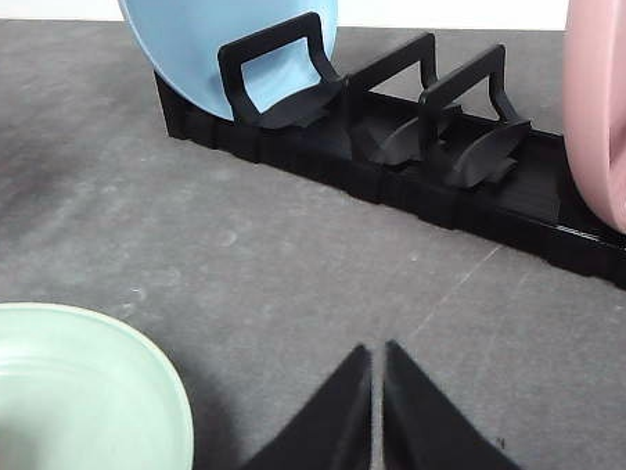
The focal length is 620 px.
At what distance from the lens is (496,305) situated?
0.308 m

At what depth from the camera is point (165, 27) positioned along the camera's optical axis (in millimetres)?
428

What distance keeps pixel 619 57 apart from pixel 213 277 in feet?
0.820

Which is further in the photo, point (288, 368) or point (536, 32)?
point (536, 32)

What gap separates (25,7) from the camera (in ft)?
2.660

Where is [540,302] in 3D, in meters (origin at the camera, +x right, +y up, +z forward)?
(0.114, -0.034, 0.307)

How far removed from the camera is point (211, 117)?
0.458 metres

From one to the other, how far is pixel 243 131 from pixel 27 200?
146mm

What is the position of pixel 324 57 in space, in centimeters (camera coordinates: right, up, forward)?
(0.9, 14.4, 50.6)

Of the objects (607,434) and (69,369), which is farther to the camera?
(69,369)

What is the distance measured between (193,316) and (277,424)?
0.273ft

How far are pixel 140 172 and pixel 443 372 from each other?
0.272 metres

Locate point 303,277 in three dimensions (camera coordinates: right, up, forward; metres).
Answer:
(-0.005, -0.023, 0.340)

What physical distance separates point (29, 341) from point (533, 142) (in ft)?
1.071

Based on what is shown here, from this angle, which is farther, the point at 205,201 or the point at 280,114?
the point at 280,114

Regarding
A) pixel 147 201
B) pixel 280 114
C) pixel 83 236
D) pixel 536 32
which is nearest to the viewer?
pixel 83 236

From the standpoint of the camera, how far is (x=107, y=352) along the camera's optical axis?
282mm

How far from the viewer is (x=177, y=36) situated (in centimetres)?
43.8

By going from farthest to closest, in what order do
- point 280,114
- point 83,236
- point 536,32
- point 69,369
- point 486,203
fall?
1. point 536,32
2. point 280,114
3. point 83,236
4. point 486,203
5. point 69,369

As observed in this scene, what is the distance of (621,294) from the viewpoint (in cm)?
30.6

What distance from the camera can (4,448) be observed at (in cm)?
26.2

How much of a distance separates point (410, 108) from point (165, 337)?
26.1 cm

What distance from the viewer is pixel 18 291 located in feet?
1.156
